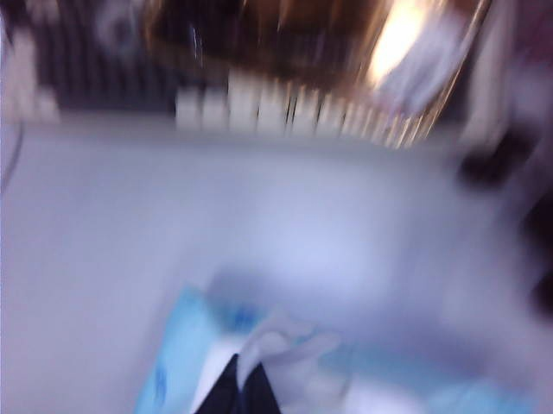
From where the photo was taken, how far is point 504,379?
24.3 centimetres

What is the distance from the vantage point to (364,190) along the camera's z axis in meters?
0.304

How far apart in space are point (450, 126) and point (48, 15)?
38.6cm

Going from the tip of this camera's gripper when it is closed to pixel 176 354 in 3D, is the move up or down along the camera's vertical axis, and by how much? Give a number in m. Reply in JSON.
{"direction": "down", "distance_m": 0.054}

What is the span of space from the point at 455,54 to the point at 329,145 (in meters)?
0.113

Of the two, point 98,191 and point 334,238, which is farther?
point 98,191

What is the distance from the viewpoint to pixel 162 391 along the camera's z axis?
0.236 m

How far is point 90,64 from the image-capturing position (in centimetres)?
35.0

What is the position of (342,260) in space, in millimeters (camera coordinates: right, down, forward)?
(45, 40, 290)

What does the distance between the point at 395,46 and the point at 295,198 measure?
0.427 feet

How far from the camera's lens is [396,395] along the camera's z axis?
20.6cm

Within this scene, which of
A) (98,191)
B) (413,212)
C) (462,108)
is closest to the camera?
(462,108)

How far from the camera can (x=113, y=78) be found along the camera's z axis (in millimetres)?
340

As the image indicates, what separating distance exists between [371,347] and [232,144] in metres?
0.198

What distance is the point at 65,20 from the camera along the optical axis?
37.4cm

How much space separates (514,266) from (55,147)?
1.342 ft

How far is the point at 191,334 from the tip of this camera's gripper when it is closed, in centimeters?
15.8

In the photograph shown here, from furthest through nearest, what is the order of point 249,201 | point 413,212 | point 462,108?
point 249,201, point 413,212, point 462,108

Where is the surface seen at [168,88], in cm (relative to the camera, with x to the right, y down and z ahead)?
(-9.2, -9.7, 32.4)

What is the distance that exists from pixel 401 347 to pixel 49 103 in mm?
359

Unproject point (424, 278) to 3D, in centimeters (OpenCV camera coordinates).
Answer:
(9.9, 5.0, 27.3)

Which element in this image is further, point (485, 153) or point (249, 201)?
point (249, 201)

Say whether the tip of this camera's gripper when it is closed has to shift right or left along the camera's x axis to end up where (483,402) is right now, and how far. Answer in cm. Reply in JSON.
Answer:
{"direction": "right", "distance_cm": 11.4}

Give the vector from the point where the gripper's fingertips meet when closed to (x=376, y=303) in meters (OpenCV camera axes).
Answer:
(0.075, 0.031, 0.179)

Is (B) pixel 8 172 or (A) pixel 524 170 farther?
(B) pixel 8 172

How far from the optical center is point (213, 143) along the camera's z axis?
349 mm

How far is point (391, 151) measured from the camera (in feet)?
1.018
